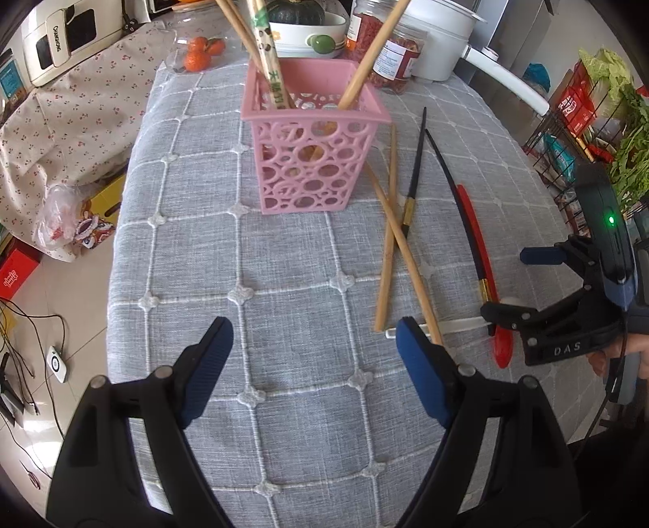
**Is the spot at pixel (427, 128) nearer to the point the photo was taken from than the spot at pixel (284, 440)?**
no

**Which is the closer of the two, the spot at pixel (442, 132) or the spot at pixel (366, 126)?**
the spot at pixel (366, 126)

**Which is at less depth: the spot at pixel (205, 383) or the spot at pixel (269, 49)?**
the spot at pixel (205, 383)

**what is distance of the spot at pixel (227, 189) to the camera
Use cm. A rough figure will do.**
20 centimetres

